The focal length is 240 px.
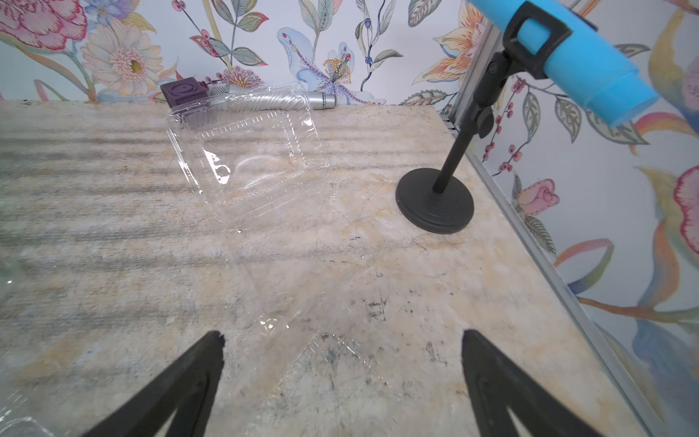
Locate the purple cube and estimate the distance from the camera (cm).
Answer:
(184, 90), 42.6 cm

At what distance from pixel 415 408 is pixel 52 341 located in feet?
1.11

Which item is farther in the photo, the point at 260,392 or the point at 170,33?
the point at 170,33

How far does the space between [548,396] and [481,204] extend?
367mm

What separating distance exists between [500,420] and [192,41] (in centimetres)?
56.6

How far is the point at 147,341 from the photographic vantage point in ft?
0.77

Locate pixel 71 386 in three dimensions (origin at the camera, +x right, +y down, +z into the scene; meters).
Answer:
(-0.230, 0.142, 0.209)

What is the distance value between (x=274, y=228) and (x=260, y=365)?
0.15 metres

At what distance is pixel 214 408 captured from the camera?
0.680 feet

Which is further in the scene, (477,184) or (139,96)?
(139,96)

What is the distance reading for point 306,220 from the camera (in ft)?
1.12

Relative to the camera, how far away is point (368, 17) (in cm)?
42.6

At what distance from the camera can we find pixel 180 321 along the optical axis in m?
0.25

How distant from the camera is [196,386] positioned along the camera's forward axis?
0.08 m

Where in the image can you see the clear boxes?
[245, 158]

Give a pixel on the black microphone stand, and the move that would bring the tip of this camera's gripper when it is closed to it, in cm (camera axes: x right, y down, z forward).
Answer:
(434, 203), offset (13.5, -5.9, 26.1)

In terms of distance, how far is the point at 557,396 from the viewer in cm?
23.2

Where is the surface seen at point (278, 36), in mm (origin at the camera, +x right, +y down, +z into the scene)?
(-110, -284, 430)

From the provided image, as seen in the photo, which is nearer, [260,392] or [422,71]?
[260,392]

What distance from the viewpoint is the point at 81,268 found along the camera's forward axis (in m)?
0.27
